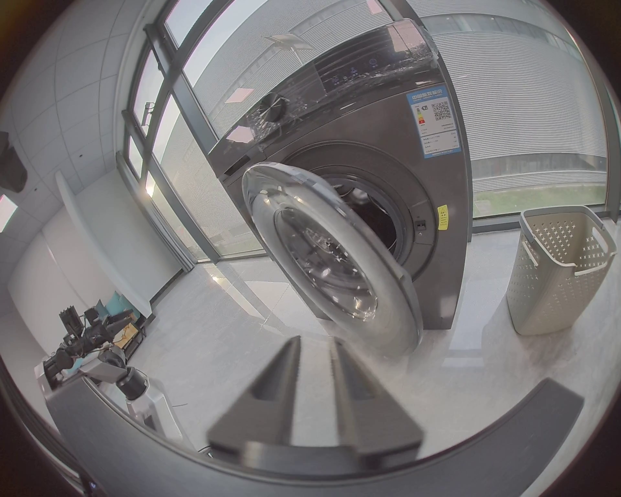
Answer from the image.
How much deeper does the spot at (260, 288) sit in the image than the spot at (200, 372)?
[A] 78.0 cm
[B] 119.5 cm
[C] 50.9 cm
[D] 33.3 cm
[C]

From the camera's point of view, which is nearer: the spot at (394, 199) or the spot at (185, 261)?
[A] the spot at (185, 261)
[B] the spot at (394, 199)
[B]

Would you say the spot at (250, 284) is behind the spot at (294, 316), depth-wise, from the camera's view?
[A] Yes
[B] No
[A]

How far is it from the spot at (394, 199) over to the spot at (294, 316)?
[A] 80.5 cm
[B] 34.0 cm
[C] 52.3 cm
[A]

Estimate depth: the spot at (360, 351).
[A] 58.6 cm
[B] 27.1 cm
[A]

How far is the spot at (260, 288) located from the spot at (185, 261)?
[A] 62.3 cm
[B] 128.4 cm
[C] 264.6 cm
[C]

